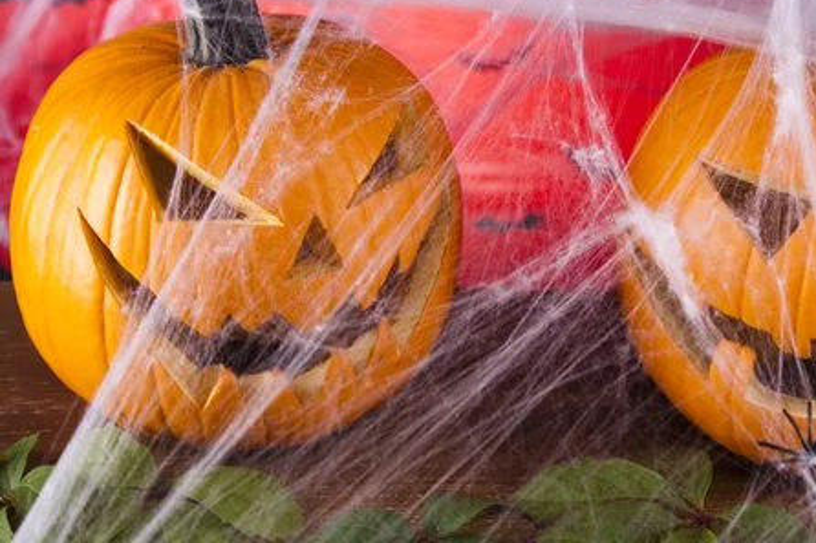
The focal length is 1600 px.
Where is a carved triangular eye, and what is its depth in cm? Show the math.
Pixel: (187, 185)
Edges: (127, 138), (280, 223)
Apparent size = sqrt((280 - 127)**2 + (223 - 138)**2) = 175 px
Actual size ~ 9.0 cm
Depth = focal length * actual size / apparent size = 1600 * 9.0 / 175 = 82.3 cm
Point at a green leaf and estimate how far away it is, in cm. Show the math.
Pixel: (590, 487)
Edges: (515, 494), (665, 479)
Apparent size = sqrt((665 - 515)**2 + (494 - 479)**2) = 151 px
Actual size ~ 7.6 cm
Depth = focal length * actual size / apparent size = 1600 * 7.6 / 151 = 80.5 cm
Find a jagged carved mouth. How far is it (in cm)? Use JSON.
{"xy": [780, 364], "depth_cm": 81.9}
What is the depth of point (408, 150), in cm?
84.2
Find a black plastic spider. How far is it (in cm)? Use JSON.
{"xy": [809, 447], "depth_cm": 82.1}
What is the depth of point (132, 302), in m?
0.824
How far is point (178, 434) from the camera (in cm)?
84.0
